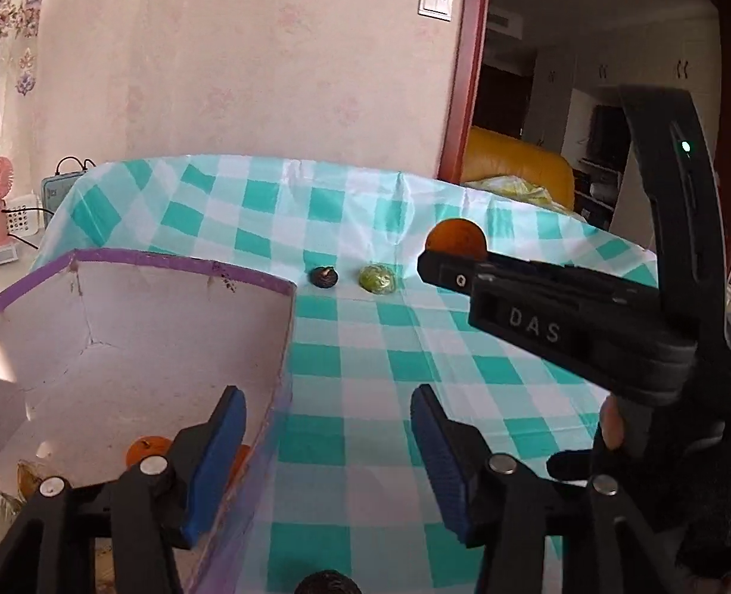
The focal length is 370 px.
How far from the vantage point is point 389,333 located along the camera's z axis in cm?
47.6

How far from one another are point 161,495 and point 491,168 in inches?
66.73

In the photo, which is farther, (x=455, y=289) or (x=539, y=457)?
(x=539, y=457)

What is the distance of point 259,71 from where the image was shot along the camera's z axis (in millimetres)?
838

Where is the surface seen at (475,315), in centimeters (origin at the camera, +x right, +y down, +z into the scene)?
(4.1, 0.7, 13.2)

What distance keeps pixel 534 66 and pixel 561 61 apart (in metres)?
1.01

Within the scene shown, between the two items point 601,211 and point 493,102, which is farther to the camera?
point 493,102

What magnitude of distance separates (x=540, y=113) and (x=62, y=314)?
14.248 ft

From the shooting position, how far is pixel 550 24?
9.236 feet

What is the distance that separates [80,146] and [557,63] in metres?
4.09

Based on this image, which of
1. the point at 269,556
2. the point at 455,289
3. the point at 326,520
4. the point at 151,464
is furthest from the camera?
the point at 326,520

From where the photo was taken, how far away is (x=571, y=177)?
1.62m

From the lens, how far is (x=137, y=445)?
0.21 metres

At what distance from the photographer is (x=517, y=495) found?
0.210 ft

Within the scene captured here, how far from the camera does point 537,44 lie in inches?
124.50

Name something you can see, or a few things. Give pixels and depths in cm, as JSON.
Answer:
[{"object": "purple box", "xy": [105, 329], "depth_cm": 32.6}]

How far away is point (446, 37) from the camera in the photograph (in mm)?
800

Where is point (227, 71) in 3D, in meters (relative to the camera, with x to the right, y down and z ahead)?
(-0.366, -0.633, 0.832)
